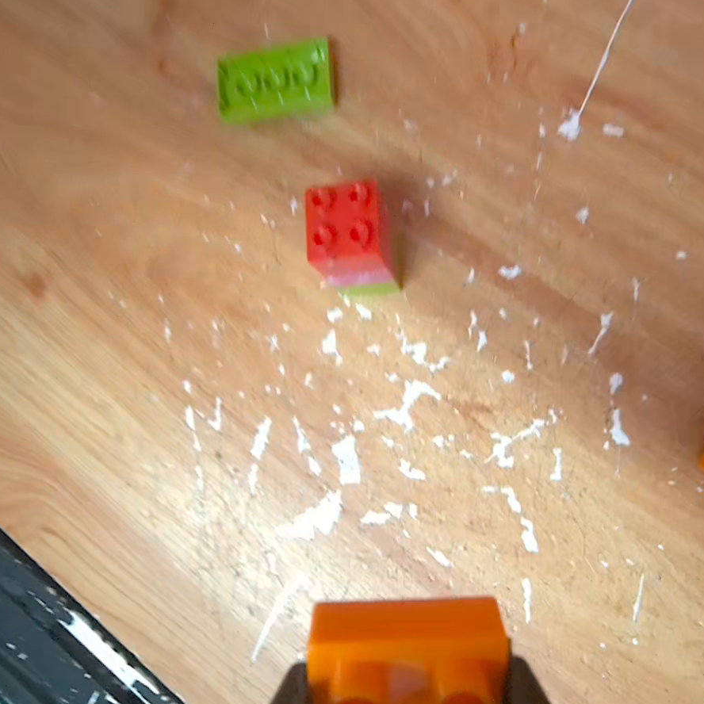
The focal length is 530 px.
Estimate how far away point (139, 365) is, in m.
0.301
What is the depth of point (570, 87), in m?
0.278
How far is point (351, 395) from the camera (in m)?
0.281
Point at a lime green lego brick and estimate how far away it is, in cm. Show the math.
Location: (278, 82)
Edges: (218, 89), (331, 73)
Span in pixels = sqrt((331 - 218)^2 + (89 - 73)^2) = 114 px
Actual span: about 6.6 cm
Distance = focal length * actual span / span in pixels = 530 * 6.6 / 114 = 30.7 cm
